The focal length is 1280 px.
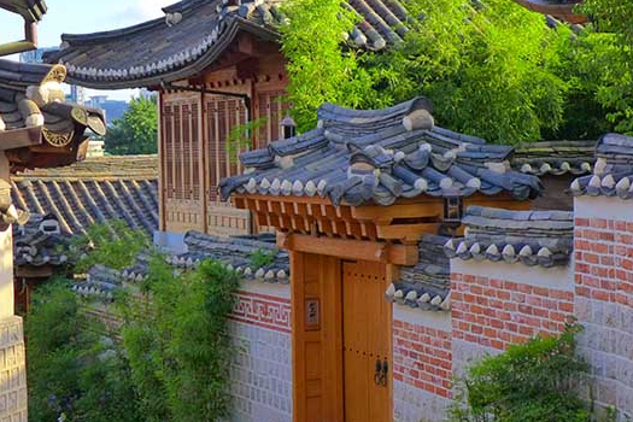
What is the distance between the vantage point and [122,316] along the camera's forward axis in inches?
711

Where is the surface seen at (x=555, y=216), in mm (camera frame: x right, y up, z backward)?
(1932, -44, -10311)

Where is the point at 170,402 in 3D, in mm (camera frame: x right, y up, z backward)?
(-1827, -2396, -16165)

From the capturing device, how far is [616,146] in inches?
363

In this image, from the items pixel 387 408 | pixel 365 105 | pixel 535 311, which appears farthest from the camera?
pixel 365 105

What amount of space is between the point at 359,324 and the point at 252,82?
6297 mm

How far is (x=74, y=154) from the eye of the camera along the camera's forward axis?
13072mm

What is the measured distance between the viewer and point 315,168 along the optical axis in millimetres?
13764

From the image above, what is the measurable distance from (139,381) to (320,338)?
3.30 metres

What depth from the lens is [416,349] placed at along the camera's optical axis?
41.0ft

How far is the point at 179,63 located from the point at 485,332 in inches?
371

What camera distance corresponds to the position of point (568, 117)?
55.4 ft

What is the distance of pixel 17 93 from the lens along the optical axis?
41.7 feet

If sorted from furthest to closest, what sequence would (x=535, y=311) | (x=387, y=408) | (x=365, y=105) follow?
(x=365, y=105), (x=387, y=408), (x=535, y=311)

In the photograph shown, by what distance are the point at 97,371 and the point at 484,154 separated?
25.1ft

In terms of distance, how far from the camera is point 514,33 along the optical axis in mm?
15752

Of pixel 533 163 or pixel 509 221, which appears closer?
pixel 509 221

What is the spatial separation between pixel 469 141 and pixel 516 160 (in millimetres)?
1144

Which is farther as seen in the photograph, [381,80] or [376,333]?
[381,80]

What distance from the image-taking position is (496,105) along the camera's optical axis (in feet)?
51.1

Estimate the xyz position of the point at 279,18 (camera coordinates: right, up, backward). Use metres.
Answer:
(-0.48, 2.46, -16.41)

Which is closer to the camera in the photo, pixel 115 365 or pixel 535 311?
pixel 535 311

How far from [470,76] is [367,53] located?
5.80 feet
